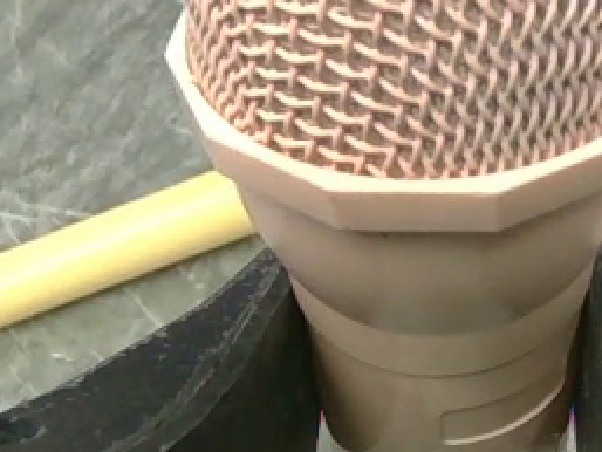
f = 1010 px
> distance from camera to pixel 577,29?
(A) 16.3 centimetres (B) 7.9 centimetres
B
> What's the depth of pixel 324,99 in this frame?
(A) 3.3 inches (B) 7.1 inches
A
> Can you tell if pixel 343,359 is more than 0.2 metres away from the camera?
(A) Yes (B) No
B
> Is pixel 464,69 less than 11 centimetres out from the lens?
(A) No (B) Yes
B
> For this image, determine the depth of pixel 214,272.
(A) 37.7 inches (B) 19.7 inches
B
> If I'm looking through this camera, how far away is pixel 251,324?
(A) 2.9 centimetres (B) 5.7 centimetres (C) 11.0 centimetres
C
